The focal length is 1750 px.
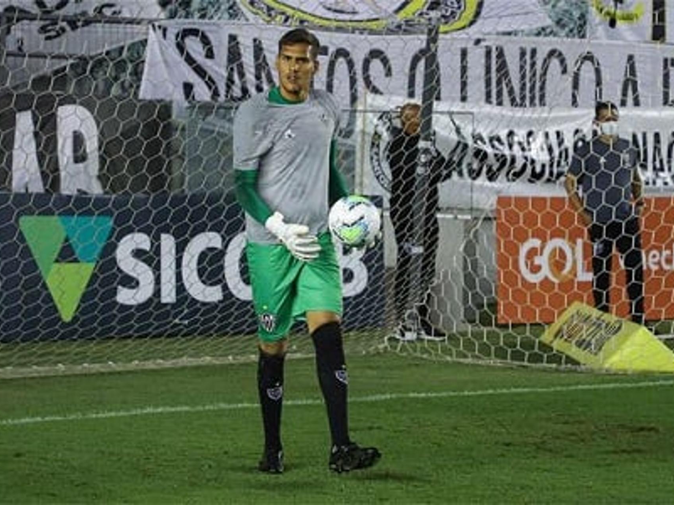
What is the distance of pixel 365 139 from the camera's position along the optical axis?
14822 millimetres

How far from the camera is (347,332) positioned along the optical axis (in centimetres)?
1387

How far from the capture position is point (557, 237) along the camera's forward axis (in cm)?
1425

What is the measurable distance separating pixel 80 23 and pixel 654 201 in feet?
18.7

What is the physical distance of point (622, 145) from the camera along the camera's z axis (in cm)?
1338

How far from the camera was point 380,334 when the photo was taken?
13792mm

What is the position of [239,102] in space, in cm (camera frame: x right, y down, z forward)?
(-87, -133, 1548)

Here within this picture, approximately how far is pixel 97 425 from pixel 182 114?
634cm

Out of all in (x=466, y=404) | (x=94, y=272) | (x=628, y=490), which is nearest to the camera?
(x=628, y=490)

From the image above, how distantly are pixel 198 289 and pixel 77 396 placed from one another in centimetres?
319

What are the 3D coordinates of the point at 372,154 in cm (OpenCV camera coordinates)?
(30, -84, 1498)

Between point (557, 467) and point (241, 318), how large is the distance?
6148mm

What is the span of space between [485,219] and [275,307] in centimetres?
830

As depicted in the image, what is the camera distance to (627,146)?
1336cm

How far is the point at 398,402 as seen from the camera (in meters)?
10.0

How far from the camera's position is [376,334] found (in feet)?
45.3

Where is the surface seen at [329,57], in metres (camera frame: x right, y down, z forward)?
(-0.07, -1.91, 17.06)

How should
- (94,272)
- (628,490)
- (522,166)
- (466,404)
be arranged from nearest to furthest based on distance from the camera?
(628,490)
(466,404)
(94,272)
(522,166)

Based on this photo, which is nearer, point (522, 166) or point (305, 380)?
point (305, 380)

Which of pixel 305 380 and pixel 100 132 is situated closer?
pixel 305 380

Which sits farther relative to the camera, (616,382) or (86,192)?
(86,192)

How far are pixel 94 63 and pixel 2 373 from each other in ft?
18.6

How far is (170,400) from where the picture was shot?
10.1m
